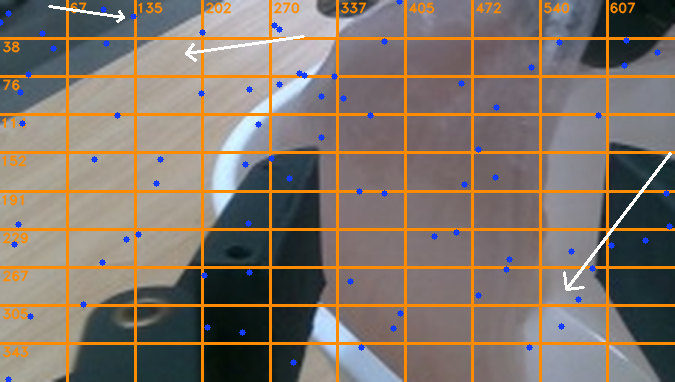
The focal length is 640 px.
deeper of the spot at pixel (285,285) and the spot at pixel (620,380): spot at pixel (620,380)
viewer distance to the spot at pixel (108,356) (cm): 6.4
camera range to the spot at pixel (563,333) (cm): 27.5
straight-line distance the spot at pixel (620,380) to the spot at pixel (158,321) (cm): 23.9
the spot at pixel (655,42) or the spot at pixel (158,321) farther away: spot at pixel (655,42)
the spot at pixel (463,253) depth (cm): 13.4
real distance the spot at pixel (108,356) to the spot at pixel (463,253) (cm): 8.5
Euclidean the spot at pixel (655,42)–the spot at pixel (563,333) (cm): 18.8
